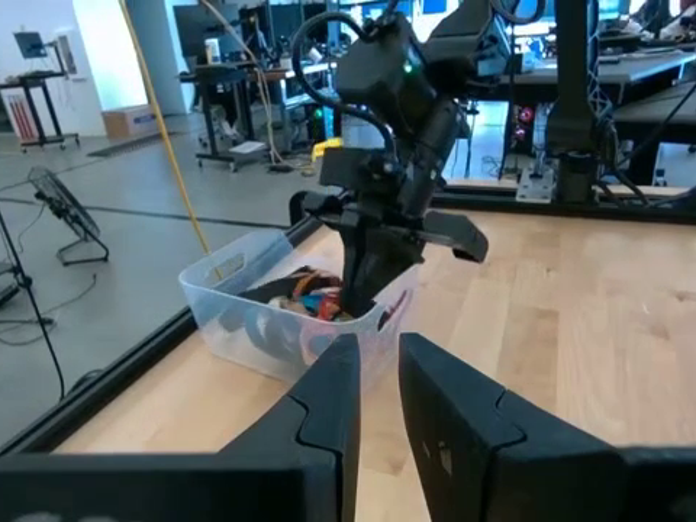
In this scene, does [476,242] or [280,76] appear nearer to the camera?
[476,242]

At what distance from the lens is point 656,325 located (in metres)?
0.447

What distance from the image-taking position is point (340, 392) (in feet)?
0.244

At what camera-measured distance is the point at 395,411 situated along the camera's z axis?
367 millimetres

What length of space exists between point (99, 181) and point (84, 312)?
2656 mm

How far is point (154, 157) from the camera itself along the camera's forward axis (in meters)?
5.192

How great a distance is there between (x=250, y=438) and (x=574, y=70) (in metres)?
0.695

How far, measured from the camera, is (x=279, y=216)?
3283 millimetres

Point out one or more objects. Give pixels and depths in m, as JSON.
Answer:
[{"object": "bin", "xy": [248, 306], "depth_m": 0.359}]

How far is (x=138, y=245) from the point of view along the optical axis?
2.945 metres

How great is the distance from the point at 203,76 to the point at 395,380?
4.349 metres

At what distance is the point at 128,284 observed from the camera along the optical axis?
245.4 centimetres

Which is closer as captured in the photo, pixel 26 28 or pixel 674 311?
pixel 674 311

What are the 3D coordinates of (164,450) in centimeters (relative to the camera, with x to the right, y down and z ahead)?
(-13.7, 14.1, 34.1)

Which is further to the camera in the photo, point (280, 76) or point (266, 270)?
point (280, 76)

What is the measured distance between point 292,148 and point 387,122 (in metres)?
4.681

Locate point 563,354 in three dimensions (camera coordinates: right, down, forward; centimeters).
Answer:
(18.9, 8.2, 41.7)

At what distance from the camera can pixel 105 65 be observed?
5.414m
